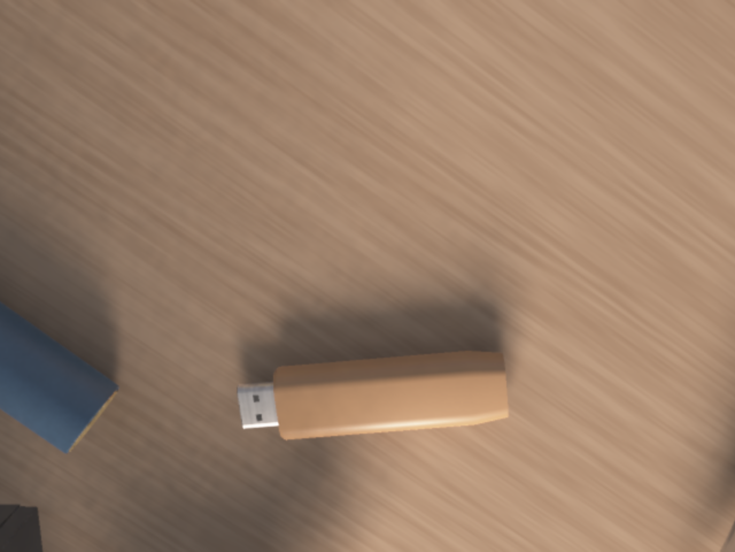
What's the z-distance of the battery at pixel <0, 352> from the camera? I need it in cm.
Around 14.0 centimeters.

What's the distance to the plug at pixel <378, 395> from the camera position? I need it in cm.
Around 14.4 centimeters.

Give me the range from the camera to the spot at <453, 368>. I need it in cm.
Around 14.3 centimeters.

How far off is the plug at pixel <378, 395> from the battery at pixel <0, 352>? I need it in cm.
Around 6.3 centimeters.

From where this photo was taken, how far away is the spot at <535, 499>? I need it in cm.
Around 15.6 centimeters.

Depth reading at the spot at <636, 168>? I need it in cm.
Around 13.9 centimeters.

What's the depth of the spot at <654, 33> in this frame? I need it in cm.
Around 13.3 centimeters.

